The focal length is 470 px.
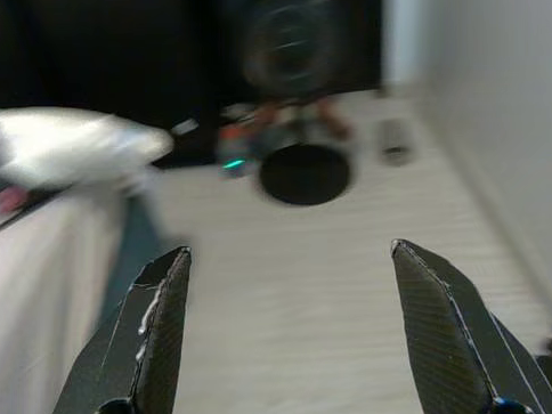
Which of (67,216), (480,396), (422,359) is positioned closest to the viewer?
(480,396)

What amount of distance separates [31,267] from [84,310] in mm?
116

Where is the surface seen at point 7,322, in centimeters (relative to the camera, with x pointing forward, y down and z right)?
(57.5, 14.3, -33.4)

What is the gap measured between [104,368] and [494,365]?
0.196ft

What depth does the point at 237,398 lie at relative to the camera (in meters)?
0.958

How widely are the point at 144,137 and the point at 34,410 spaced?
49.5cm

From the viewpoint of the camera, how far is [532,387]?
7.0cm

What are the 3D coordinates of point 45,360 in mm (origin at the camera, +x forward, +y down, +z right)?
(611, 202, -303)

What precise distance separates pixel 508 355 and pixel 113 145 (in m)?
0.792

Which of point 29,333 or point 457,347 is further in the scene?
point 29,333

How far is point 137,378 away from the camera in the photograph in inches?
2.82

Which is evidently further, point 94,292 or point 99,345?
point 94,292

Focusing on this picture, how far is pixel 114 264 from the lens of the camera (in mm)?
851

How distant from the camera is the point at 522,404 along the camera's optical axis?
0.222 feet

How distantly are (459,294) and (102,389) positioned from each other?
0.062 metres

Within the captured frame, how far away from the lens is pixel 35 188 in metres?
0.725

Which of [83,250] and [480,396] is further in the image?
[83,250]

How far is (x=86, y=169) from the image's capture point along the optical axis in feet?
2.520

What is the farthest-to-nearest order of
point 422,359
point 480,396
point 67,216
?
1. point 67,216
2. point 422,359
3. point 480,396

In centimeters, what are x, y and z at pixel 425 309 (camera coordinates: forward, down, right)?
(9.4, 2.0, 2.9)

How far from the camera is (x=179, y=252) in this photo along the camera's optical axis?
0.343ft

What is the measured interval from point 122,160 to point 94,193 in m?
0.077

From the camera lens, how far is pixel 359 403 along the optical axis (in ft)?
2.997
